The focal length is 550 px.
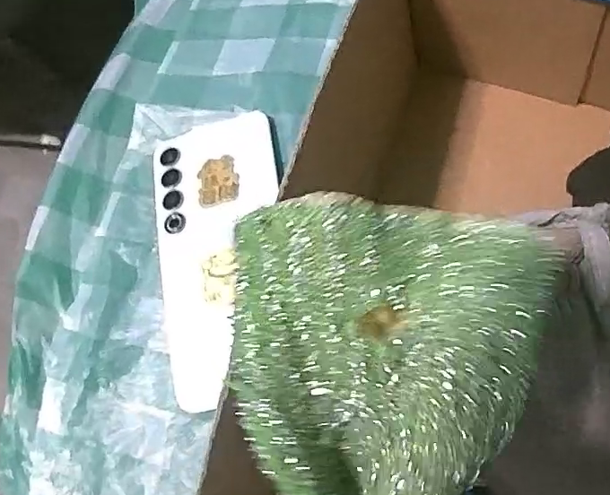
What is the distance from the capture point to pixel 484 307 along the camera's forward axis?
0.11 metres

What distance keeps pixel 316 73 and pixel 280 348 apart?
24.7cm

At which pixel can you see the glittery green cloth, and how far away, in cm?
[389,382], 10.5 cm

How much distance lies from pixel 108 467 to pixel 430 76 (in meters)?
0.28

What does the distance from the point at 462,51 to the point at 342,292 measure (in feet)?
0.71

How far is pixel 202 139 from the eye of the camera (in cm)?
32.2

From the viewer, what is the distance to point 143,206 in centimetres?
32.1

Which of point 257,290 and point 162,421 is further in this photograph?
point 162,421

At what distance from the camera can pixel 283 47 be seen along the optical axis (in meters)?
0.34

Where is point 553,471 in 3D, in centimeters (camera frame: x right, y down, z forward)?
(9.2, 8.1, 17.6)

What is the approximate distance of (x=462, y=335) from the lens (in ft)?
0.34

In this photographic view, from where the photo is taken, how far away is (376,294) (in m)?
0.11

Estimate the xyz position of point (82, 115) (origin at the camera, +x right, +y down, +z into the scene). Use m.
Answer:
(-0.155, -0.097, 0.356)

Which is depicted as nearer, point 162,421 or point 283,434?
point 283,434

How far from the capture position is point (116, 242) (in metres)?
0.32

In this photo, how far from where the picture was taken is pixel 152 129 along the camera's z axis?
337mm

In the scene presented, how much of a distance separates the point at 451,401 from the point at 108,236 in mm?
268

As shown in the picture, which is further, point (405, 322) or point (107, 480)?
point (107, 480)
